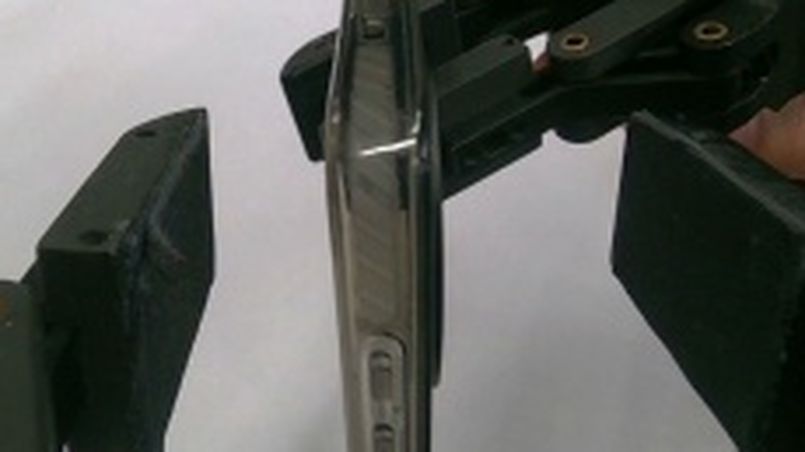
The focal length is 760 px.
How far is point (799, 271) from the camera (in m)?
0.071
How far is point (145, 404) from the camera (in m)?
0.077
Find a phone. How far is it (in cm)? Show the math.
Position in the image: (383, 173)
Edge pixels: (336, 265), (437, 257)
Apparent span = sqrt((437 - 336)^2 + (265 - 257)^2) = 101 px
Real span: about 1.1 cm
Distance = focal length * real span / apparent span = 760 * 1.1 / 101 = 8.3 cm
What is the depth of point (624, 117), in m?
0.137
